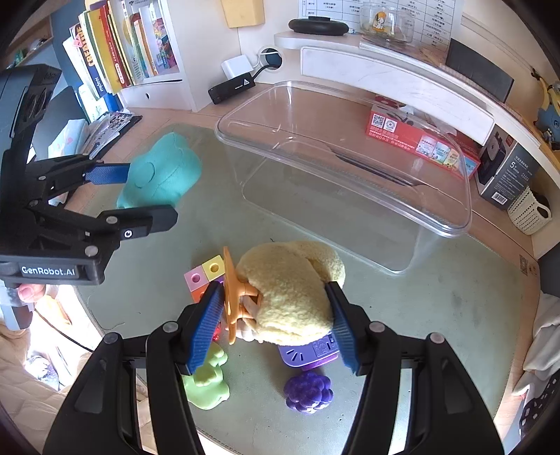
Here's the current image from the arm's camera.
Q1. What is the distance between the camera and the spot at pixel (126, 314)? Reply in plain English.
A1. Roughly 18.3 cm from the viewpoint.

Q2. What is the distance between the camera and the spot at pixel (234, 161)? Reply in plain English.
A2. Roughly 28.9 cm from the viewpoint.

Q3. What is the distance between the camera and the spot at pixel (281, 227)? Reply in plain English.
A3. Roughly 22.8 cm from the viewpoint.

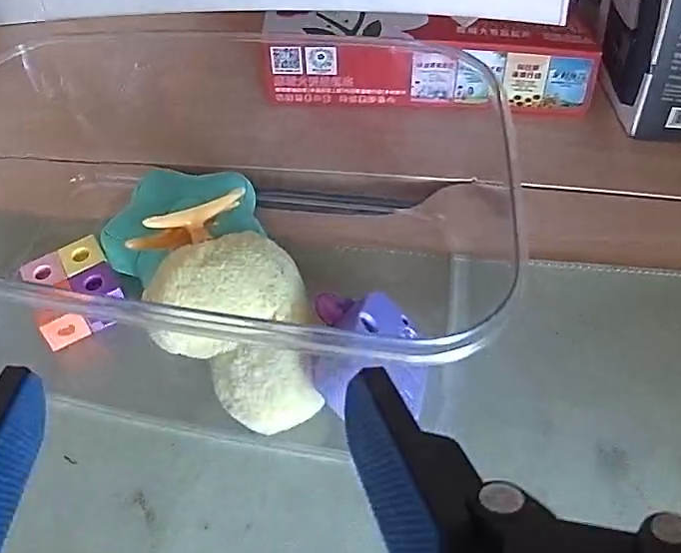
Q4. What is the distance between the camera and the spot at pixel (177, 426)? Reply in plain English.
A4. Roughly 24.0 cm from the viewpoint.

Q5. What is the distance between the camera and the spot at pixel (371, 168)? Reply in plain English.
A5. Roughly 33.6 cm from the viewpoint.

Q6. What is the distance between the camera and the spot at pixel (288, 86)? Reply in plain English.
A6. Roughly 36.1 cm from the viewpoint.

